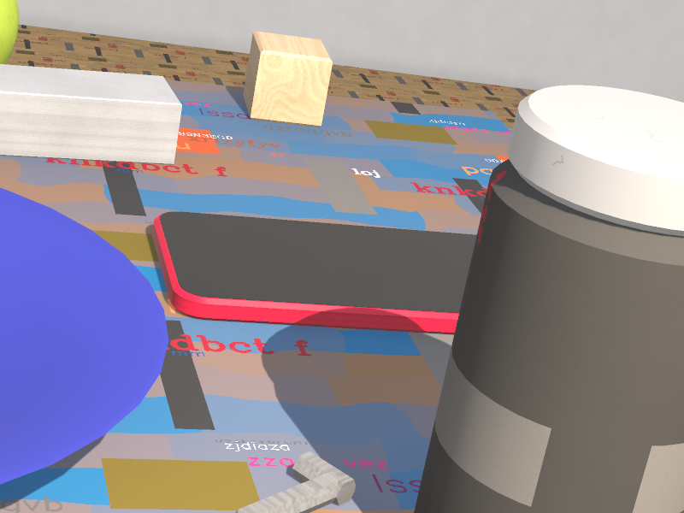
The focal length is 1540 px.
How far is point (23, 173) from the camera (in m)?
0.598
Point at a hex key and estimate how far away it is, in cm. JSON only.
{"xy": [309, 492], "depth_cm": 40.6}
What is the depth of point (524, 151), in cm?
34.7
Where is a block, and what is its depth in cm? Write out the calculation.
Pixel: (287, 79)
Endpoints: (246, 74), (328, 85)
Size in the image = √((328 - 246)² + (85 - 74)²) = 83 px
Physical size ≈ 4.0 cm
Depth = focal length · physical size / size in the image = 1540 · 4.0 / 83 = 74.2 cm
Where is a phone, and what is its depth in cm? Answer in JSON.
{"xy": [312, 272], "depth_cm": 53.8}
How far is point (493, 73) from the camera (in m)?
4.291
